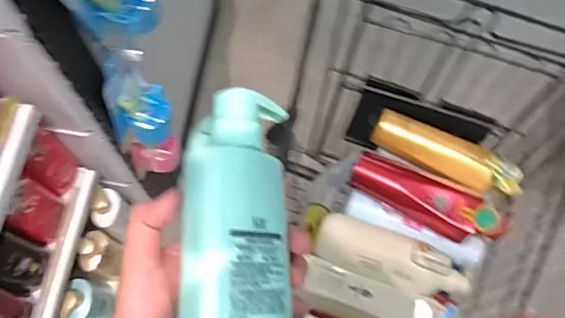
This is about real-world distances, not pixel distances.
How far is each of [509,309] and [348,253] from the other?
23.1 centimetres

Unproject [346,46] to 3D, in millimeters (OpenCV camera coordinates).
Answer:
(101, -177, 823)

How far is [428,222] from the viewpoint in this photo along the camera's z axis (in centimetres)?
82.4

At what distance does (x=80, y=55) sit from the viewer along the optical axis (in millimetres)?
658

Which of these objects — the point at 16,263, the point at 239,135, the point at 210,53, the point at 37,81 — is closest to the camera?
the point at 239,135

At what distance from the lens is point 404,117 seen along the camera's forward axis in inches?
34.51

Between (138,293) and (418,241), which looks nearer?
(138,293)

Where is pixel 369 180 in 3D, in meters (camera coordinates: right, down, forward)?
(0.141, 0.034, 0.837)

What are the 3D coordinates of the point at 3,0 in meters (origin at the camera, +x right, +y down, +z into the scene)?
(-0.280, -0.159, 0.508)

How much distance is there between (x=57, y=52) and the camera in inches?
24.32

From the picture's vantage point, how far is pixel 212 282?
0.998 feet

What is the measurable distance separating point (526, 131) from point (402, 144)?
0.673 feet

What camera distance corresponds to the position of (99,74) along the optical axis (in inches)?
28.31

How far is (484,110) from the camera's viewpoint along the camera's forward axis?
88.0cm

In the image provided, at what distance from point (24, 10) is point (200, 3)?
94.8 centimetres

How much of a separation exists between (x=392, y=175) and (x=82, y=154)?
61.8 centimetres

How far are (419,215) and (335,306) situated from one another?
198 millimetres

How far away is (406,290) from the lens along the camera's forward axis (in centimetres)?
80.0

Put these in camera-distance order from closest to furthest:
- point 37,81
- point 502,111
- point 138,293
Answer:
point 138,293 < point 37,81 < point 502,111

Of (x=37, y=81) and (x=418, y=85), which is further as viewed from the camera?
(x=418, y=85)

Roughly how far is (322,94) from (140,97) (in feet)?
1.144

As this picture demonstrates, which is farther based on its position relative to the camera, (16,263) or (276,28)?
(276,28)

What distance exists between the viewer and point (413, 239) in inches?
33.03
